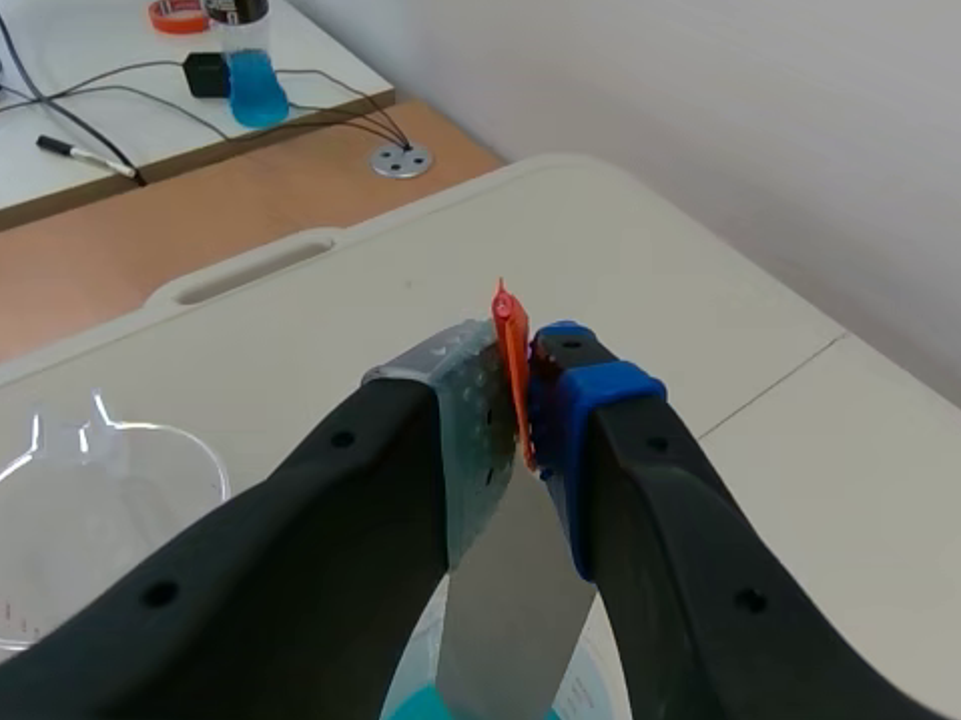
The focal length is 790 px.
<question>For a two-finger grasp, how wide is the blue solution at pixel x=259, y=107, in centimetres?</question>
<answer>5.6 cm.</answer>
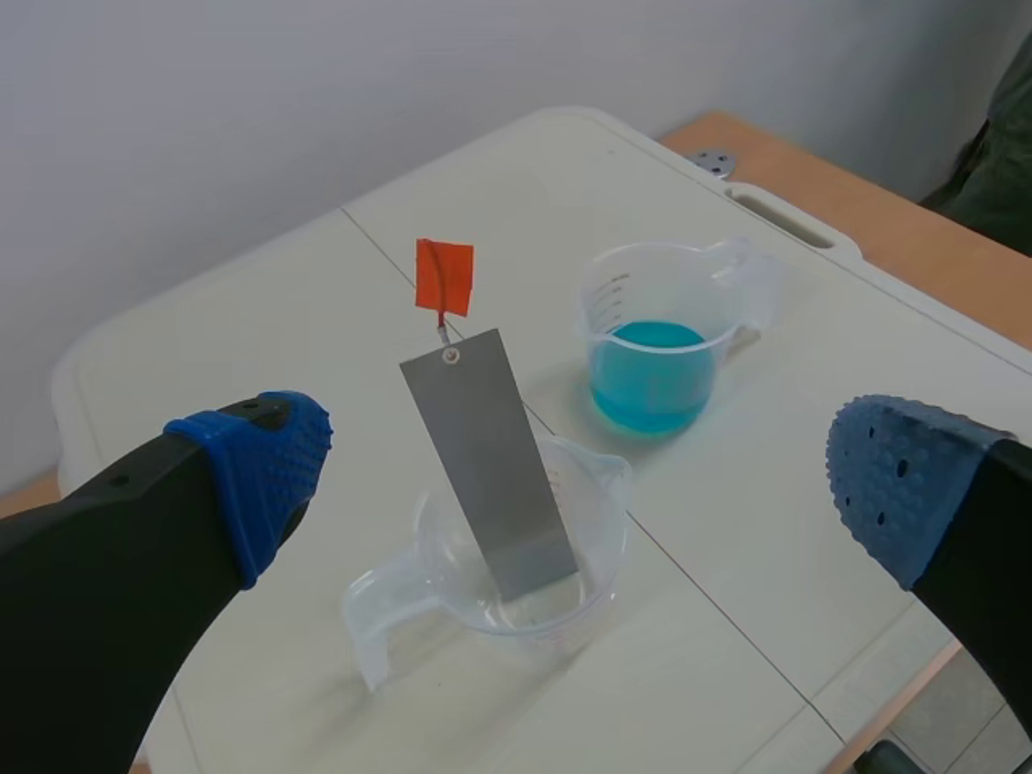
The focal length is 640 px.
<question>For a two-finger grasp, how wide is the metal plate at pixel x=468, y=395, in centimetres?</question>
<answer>4.2 cm.</answer>
